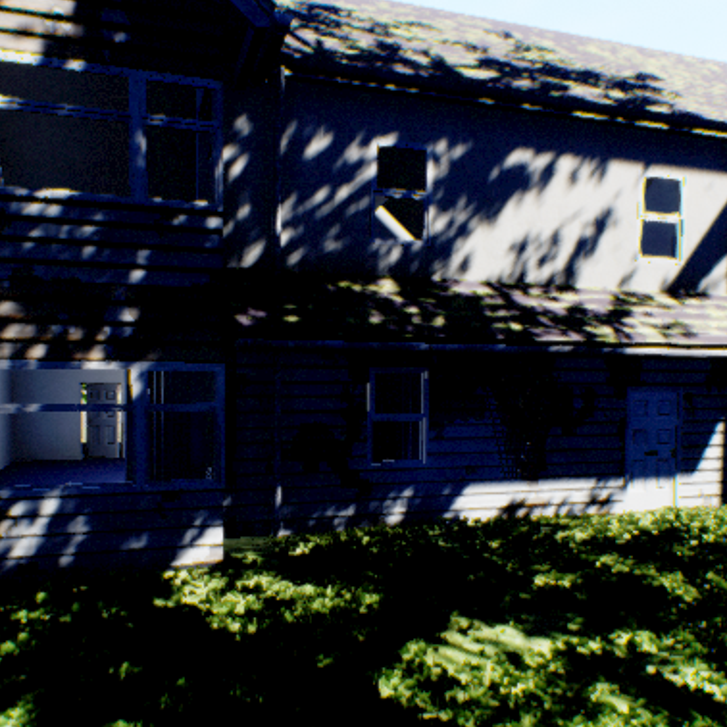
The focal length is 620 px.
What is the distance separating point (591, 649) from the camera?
590 centimetres

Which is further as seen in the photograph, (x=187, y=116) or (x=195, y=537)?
(x=187, y=116)

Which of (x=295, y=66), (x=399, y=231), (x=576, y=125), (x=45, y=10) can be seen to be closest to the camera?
(x=45, y=10)

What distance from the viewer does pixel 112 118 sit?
743cm

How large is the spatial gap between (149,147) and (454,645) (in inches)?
598

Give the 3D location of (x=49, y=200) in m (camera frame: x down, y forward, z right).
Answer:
(-1.90, 7.10, -3.70)

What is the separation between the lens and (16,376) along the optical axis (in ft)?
54.6

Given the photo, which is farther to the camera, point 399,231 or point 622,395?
point 399,231

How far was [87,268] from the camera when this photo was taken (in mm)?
7227

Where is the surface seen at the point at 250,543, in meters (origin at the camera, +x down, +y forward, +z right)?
(2.70, 8.93, -1.69)

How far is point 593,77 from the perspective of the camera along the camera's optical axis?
42.1ft

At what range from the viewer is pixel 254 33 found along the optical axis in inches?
302

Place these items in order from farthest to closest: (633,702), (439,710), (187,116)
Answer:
(187,116) > (633,702) > (439,710)

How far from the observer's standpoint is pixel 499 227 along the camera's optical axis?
34.7ft

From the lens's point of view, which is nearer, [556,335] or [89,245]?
[89,245]

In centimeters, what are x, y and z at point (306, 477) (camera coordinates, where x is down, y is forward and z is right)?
(177, 930, -88)

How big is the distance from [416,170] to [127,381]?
13.6 meters

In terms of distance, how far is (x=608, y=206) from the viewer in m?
11.3

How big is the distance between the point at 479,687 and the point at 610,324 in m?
6.73

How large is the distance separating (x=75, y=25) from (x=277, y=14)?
2.37m

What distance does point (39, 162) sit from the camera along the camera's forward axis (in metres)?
16.1

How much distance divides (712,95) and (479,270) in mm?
7684

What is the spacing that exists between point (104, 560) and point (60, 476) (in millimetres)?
8082
